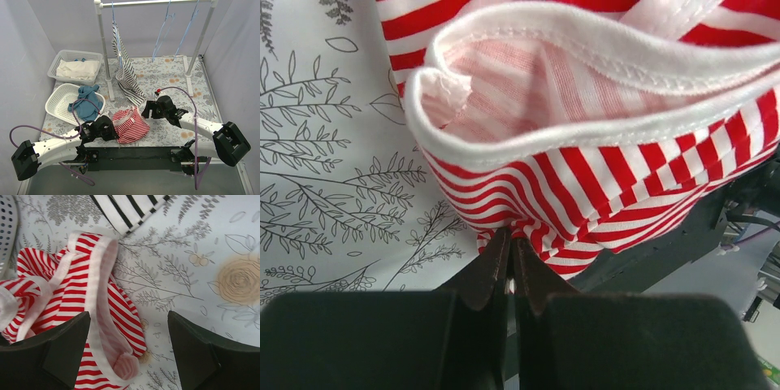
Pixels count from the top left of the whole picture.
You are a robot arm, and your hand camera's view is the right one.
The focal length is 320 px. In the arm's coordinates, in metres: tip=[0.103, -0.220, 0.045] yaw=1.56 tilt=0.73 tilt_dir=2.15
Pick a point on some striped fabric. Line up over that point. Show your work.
Striped fabric: at (601, 186)
Where the gripper would land: (480, 211)
Offset right in the image ≈ 0.004 m
Offset up in the image ≈ 0.042 m
Image right, in the arm's axes = (cos(yaw), sin(yaw)) = (cos(1.56), sin(1.56)) = (0.011, 1.000)
Image up, in the arm's axes = (-sin(yaw), cos(yaw)) = (-1.000, 0.011)
Move = offset right × image right + offset up × image up = 0.004 × (0.011, 1.000) + 0.042 × (-1.000, 0.011) = (-0.042, 0.004) m
Target = tip + move = (0.103, -0.220) + (-0.042, 0.004) = (0.061, -0.216) m
Distance to move = √((-0.042)² + 0.004²) = 0.042 m
Lined up before moving (within 0.02 m)? 0.042 ≥ 0.02, so no
